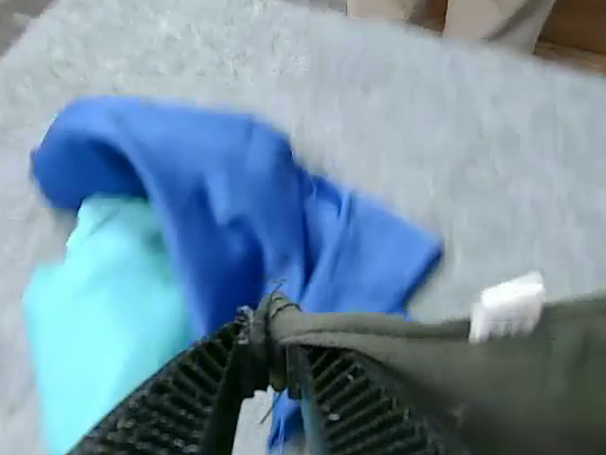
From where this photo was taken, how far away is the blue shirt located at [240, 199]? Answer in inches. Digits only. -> 11.6
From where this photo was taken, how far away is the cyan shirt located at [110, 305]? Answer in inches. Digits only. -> 11.2
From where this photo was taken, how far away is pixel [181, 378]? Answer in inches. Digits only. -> 4.1
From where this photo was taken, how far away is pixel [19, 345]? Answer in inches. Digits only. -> 13.3
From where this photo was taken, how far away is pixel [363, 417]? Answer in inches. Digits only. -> 3.7
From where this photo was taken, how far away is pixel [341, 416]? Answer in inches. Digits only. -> 3.8
